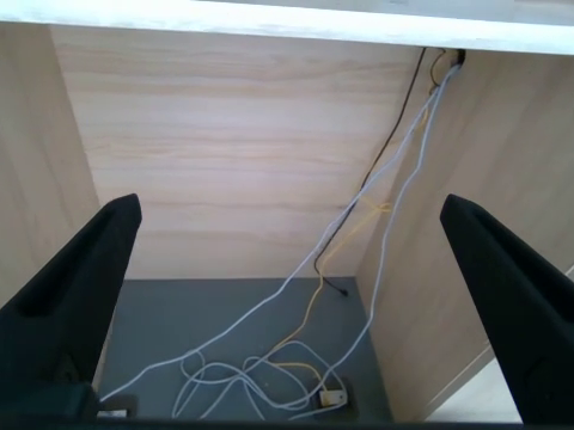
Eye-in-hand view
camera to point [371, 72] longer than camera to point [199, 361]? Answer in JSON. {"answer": false}
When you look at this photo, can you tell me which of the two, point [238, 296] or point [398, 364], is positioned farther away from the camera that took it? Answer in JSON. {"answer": "point [238, 296]"}
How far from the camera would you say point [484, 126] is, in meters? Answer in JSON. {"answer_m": 0.698}
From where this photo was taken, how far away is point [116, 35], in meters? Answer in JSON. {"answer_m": 0.704}
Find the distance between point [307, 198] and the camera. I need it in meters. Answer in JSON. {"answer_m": 1.013}
